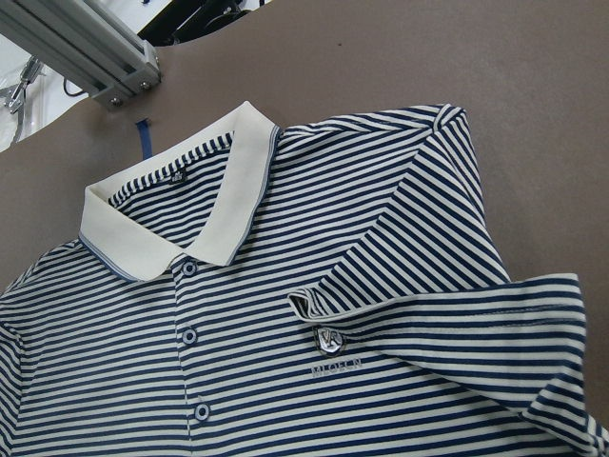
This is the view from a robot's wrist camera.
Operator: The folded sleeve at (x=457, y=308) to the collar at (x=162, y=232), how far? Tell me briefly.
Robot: Somewhere around 9.1 inches.
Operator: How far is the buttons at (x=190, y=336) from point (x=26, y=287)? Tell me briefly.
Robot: Roughly 7.4 inches.
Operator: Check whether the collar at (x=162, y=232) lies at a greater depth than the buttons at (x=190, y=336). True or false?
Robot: true
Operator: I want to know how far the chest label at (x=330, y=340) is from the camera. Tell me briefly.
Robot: 10.7 inches.
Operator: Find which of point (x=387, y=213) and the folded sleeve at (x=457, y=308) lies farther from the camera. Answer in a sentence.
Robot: Point (x=387, y=213) is the more distant one.
